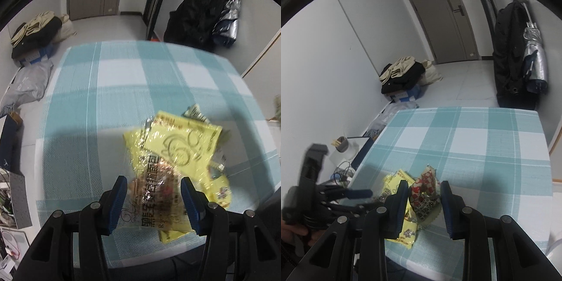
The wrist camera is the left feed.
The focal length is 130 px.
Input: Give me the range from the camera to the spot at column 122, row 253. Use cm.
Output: 9.7 centimetres.
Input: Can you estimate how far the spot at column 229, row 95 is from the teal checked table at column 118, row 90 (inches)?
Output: 8.2 inches.
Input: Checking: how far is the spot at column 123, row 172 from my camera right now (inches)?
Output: 5.2 inches.
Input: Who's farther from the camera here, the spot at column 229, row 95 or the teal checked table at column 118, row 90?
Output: The spot at column 229, row 95.
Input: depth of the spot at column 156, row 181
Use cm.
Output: 12.4 centimetres.
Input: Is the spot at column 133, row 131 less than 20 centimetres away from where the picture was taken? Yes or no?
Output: Yes.
